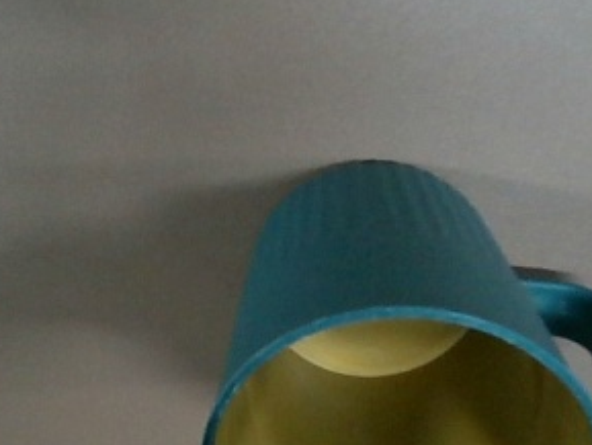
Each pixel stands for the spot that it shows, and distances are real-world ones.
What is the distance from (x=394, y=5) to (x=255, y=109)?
4.9 cm

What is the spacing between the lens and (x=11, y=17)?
22.3 centimetres

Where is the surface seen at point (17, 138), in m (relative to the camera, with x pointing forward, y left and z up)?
(0.237, 0.086, 0.026)

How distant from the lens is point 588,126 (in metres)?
0.230

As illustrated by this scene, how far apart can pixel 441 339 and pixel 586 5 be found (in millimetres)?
107

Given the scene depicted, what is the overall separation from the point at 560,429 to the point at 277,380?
0.086 metres

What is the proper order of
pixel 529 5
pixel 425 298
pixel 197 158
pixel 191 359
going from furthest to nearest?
1. pixel 191 359
2. pixel 197 158
3. pixel 529 5
4. pixel 425 298

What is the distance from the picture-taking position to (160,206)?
244 millimetres

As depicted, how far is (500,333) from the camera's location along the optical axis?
0.160 m

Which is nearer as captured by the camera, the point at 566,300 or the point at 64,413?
the point at 566,300

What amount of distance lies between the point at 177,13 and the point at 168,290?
0.290ft

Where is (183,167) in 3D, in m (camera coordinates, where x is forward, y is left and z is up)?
(0.239, 0.034, 0.017)

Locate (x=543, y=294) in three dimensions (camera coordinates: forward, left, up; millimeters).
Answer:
(242, -73, -21)

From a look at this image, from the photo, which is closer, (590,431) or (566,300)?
(590,431)

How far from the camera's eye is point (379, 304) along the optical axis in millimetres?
160

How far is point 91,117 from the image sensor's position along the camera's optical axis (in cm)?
23.4

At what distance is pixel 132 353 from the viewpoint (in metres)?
0.266

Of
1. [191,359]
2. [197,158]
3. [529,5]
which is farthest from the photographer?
[191,359]

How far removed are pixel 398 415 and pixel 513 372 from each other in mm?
41

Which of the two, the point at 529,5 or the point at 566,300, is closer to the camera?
the point at 529,5

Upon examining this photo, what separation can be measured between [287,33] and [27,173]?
91 millimetres

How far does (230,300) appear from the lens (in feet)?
0.842

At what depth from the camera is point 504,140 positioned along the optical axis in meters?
0.233
